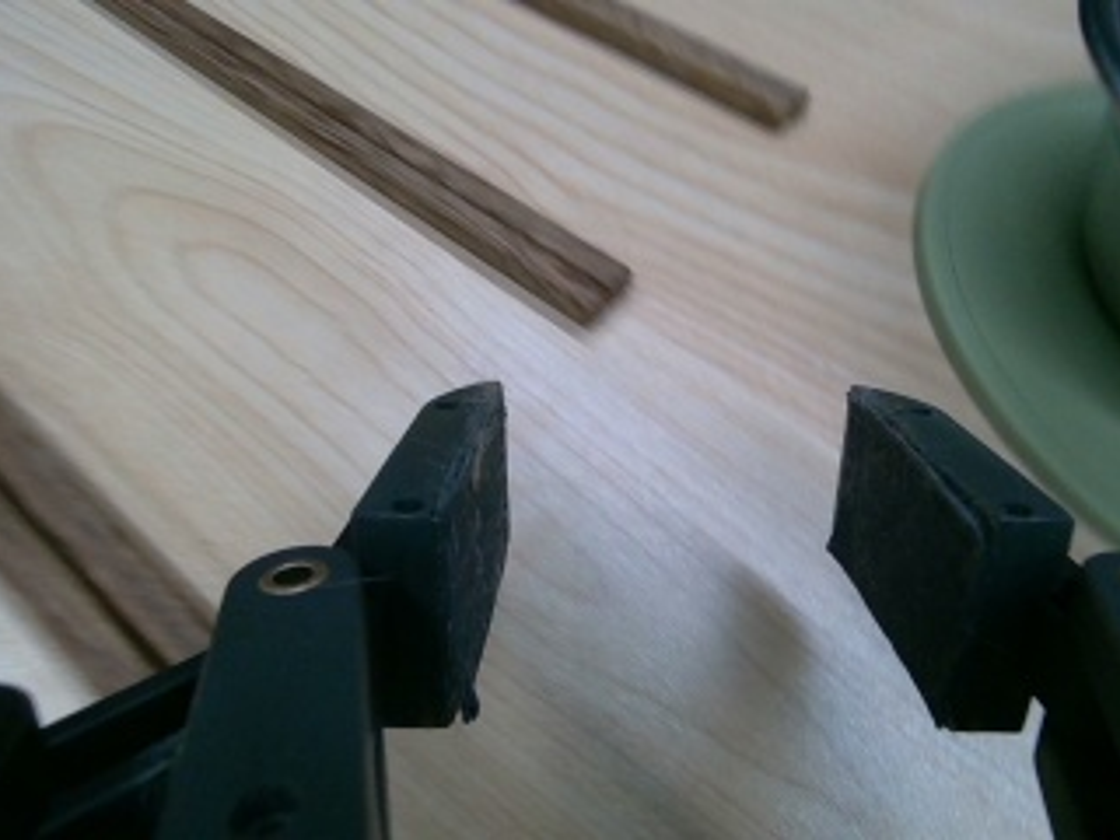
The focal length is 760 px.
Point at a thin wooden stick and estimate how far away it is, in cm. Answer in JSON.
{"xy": [502, 232], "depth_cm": 14.8}
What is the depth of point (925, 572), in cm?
8.1
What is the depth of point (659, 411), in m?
0.135
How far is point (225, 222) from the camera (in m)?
0.150
